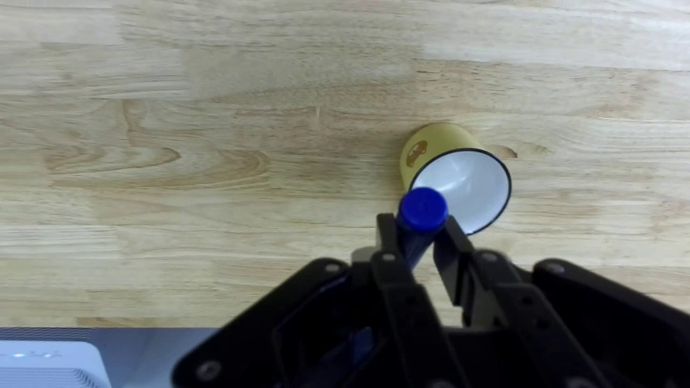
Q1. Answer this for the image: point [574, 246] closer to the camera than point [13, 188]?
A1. no

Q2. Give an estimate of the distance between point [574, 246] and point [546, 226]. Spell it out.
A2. two inches

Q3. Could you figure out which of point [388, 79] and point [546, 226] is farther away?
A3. point [546, 226]

